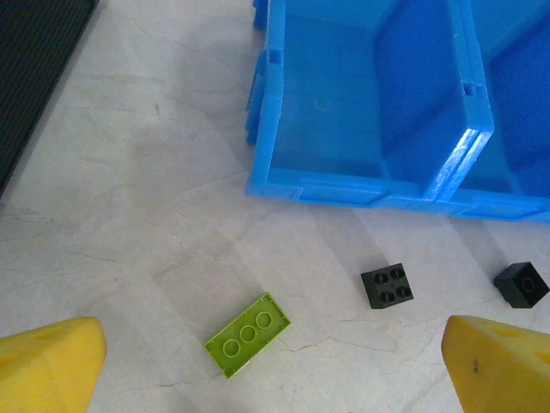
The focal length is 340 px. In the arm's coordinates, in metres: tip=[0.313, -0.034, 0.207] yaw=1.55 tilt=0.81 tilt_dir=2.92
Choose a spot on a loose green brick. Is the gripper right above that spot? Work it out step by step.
Loose green brick: pixel (247, 334)
Going straight down, the gripper lands at: (222, 329)
Offset right in the image: about 0.020 m
Offset up in the image: about -0.003 m
Image right, in the arm's axes = (cos(yaw), sin(yaw)) = (cos(1.55), sin(1.55)) = (0.021, 1.000)
Image up, in the arm's axes = (-sin(yaw), cos(yaw)) = (-1.000, 0.021)
Move = offset right * image right + offset up * image up = 0.020 * (0.021, 1.000) + (-0.003) * (-1.000, 0.021) = (0.003, 0.020) m
Target = tip + move = (0.313, -0.034) + (0.003, 0.020) = (0.316, -0.014) m
Distance to move = sqrt(0.003^2 + 0.020^2) = 0.02022 m
Lined up (within 0.02 m)? 0.02022 >= 0.02, so no
